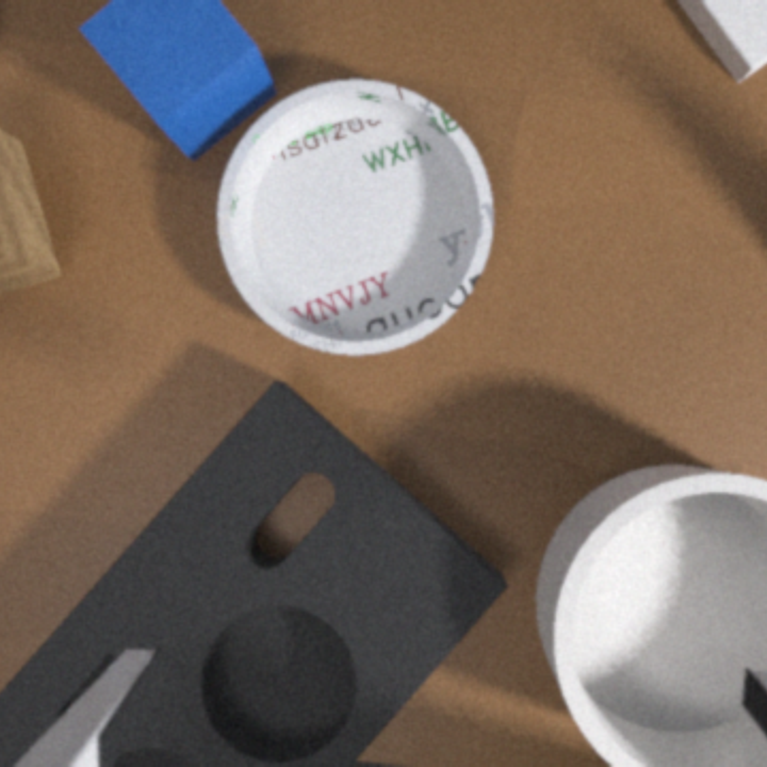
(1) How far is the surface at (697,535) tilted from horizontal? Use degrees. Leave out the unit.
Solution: 0
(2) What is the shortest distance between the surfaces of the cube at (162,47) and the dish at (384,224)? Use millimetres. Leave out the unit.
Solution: 8
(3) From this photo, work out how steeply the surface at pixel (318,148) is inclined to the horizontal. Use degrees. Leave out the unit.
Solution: 0
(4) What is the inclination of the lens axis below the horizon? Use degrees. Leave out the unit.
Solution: 88
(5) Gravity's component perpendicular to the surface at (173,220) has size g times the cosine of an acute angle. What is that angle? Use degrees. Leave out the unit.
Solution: 0
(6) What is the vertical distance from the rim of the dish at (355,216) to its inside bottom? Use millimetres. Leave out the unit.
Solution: 11
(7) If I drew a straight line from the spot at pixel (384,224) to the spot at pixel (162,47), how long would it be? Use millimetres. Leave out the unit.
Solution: 76
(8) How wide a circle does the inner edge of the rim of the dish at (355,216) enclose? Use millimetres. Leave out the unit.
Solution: 72
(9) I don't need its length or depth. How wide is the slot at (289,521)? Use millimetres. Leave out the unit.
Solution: 12
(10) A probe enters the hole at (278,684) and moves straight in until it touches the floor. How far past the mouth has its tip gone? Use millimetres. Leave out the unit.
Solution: 13
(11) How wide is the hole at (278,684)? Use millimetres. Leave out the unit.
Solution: 44
